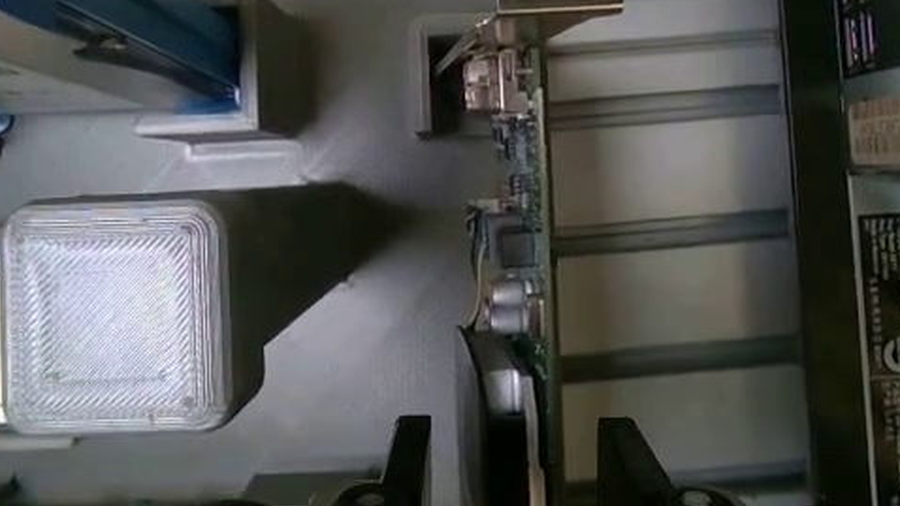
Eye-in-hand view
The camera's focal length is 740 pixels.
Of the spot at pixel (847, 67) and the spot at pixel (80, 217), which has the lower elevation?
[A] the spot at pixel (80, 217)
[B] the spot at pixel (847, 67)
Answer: [B] the spot at pixel (847, 67)
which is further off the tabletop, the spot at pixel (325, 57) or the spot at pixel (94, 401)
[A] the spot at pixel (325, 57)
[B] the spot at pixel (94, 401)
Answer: [B] the spot at pixel (94, 401)
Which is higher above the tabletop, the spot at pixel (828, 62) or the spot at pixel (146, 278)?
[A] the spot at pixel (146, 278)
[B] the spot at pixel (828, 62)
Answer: [A] the spot at pixel (146, 278)
